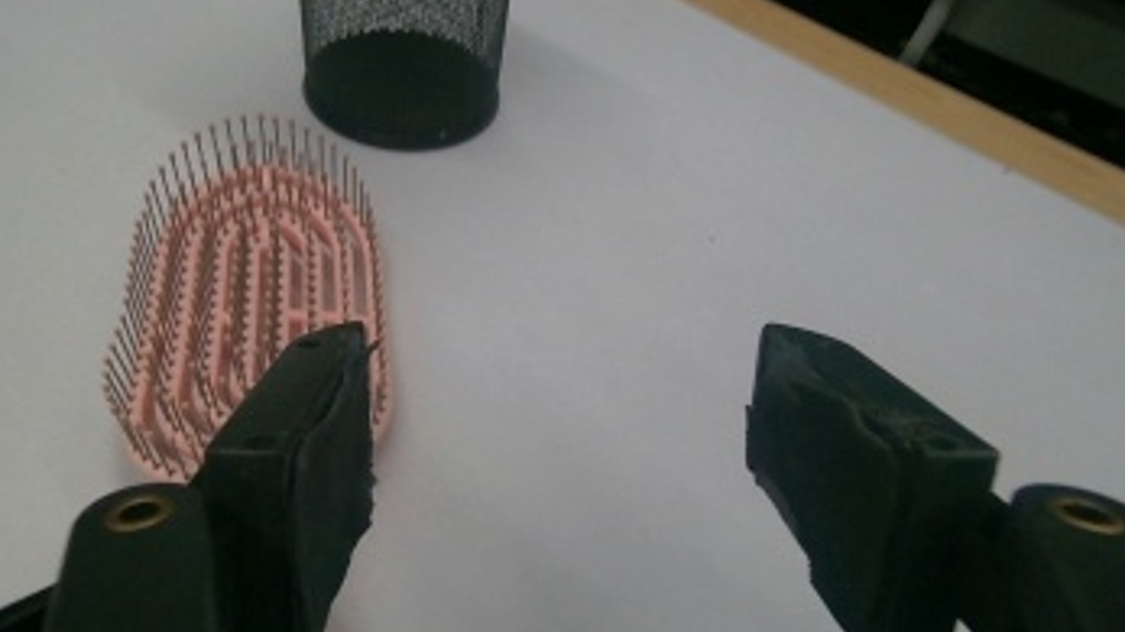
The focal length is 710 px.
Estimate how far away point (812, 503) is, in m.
0.083
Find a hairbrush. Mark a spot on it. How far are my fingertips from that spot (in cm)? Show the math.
Where the fingertips would meet: at (556, 368), depth ≈ 11.2 cm
Hairbrush: at (251, 247), depth ≈ 22.6 cm
Forward = object depth - fingertip depth = 22.6 - 11.2 = 11.4 cm
Right of the fingertips ≈ -8.9 cm
Down from the fingertips ≈ -3.2 cm
Total distance = √(forward² + right² + down²) = √(11.4² + (-8.9)² + (-3.2)²) = 14.8 cm
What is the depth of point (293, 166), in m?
0.267
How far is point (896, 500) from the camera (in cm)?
6.8
